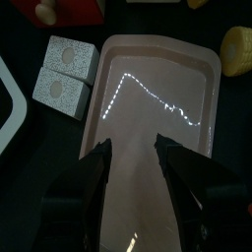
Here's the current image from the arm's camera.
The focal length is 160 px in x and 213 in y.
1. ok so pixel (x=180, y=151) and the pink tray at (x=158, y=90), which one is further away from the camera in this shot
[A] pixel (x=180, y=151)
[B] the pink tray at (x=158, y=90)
B
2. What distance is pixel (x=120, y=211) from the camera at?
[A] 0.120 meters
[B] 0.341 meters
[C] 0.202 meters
C
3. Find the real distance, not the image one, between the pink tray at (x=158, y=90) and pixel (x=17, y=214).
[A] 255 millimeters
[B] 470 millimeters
A
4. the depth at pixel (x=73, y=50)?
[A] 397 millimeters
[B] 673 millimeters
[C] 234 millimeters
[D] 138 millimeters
C
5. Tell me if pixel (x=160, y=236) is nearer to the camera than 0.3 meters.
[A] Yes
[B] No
A
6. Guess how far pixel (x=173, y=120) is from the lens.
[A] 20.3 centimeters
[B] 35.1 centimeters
A
